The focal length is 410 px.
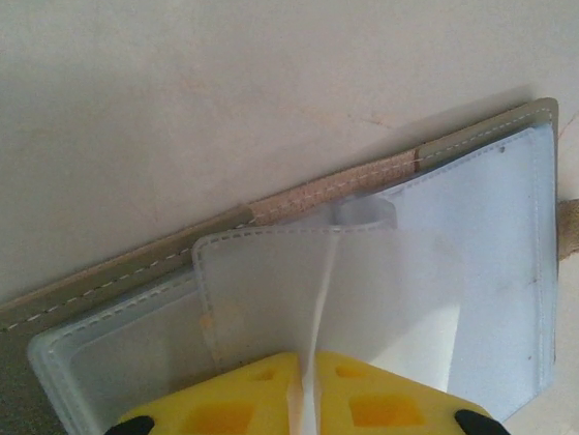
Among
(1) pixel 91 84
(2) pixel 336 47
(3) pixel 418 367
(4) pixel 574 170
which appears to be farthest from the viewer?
(4) pixel 574 170

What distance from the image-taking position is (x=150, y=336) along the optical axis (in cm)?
8.0

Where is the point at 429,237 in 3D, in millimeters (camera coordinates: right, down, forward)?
(37, 5, 106)

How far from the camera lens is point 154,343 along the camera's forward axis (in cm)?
8.1

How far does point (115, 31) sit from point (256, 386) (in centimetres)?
6.7

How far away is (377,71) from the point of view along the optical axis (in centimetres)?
9.7

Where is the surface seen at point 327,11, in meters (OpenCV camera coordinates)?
(0.008, -0.044, 0.088)

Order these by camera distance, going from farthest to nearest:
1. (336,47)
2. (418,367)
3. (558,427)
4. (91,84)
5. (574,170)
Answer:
(558,427), (574,170), (418,367), (336,47), (91,84)

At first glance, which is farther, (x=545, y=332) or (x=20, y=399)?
(x=545, y=332)

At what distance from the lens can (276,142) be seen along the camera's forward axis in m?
0.09

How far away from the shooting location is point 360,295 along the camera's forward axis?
9.7 cm

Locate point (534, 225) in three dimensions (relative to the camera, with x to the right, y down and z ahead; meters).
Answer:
(0.081, 0.003, 0.133)

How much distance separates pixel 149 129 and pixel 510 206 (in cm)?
10.7

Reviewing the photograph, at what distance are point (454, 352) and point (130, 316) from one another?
9.5cm

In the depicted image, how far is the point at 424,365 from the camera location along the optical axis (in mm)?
112

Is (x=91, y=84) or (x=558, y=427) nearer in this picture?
(x=91, y=84)

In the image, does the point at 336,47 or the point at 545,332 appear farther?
the point at 545,332

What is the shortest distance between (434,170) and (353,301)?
4.2 cm

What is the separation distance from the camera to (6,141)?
0.07m

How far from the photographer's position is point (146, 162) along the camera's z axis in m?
0.08

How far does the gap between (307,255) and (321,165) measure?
0.070 ft

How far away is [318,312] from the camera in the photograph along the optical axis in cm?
9.2
